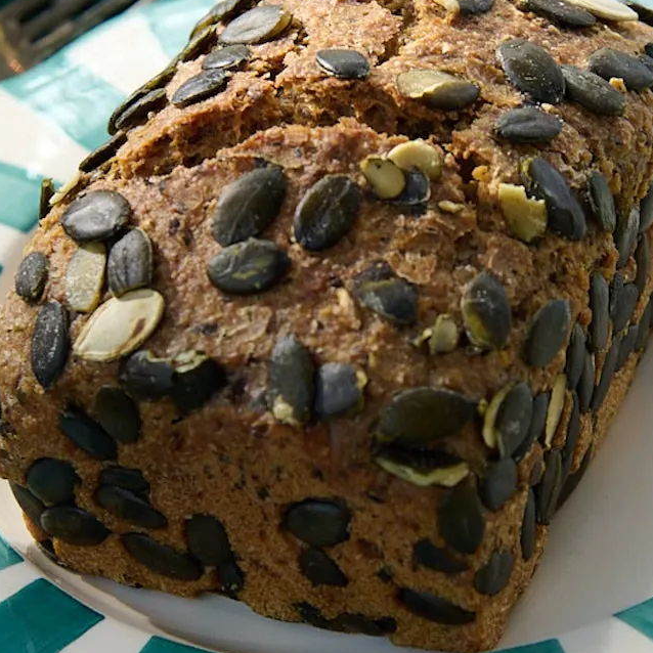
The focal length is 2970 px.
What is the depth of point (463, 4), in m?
0.560
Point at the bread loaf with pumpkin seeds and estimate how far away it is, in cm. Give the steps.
Pixel: (350, 293)
Endpoints: (79, 569), (632, 5)
Span in pixels = √((632 - 79)² + (569 - 5)²) = 790 px
True span ≈ 13.9 cm
Depth = focal length · true span / span in pixels = 2970 · 13.9 / 790 = 52.3 cm
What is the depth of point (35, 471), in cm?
52.5
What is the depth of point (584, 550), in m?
0.531
